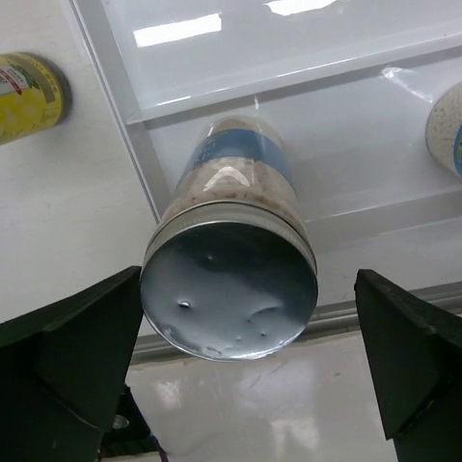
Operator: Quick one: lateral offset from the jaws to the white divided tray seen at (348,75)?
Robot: Right: 57 mm
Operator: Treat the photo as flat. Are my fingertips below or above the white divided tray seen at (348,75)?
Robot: Below
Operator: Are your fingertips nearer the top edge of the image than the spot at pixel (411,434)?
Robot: Yes
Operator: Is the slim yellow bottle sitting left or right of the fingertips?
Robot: Left
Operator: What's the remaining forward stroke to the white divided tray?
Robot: Approximately 141 mm
